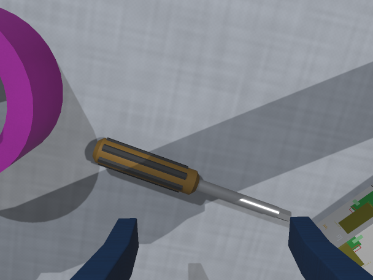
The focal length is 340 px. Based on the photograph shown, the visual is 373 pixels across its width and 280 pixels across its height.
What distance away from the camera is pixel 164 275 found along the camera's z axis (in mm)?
270

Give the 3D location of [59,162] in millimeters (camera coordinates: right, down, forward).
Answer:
(-91, 16, 242)

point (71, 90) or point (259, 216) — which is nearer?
point (71, 90)

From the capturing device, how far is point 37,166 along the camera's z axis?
243 millimetres

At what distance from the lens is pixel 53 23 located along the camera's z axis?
0.709 ft

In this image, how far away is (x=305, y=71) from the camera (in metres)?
0.23

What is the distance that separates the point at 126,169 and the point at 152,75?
0.07 meters

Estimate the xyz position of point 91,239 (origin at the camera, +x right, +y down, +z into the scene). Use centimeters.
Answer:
(-7.3, 7.6, 26.0)

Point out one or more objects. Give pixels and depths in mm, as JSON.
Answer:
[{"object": "screwdriver", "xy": [171, 175], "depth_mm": 227}]

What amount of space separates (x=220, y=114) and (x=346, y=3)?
0.350 feet

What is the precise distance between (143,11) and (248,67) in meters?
0.08

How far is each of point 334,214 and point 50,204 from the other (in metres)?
0.21

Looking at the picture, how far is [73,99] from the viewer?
23.0 centimetres

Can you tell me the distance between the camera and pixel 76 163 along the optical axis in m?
0.24

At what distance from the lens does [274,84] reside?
0.23 metres

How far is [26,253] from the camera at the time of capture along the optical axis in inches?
10.36

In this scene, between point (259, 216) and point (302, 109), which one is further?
point (259, 216)
